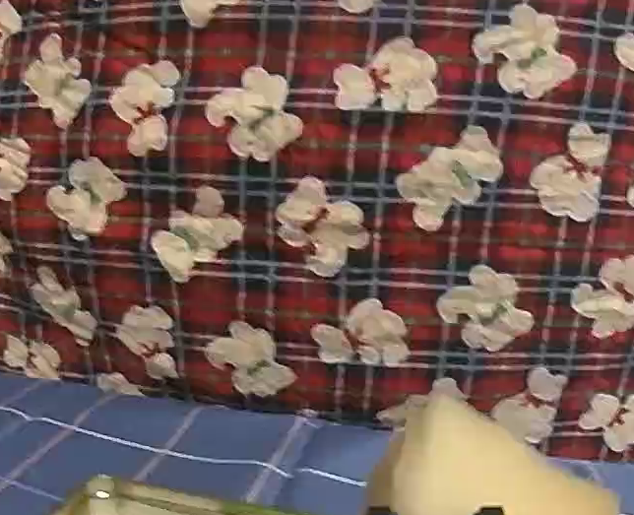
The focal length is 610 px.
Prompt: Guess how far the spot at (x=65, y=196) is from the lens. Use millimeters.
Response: 492 mm

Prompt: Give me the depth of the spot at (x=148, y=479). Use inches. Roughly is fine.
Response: 16 in

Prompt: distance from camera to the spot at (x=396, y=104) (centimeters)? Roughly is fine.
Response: 43 cm

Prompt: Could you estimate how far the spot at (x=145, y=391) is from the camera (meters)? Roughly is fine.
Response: 0.54 m

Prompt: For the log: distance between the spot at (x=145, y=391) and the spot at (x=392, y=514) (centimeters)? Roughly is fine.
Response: 47 cm

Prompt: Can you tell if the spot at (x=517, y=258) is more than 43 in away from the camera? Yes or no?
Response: No

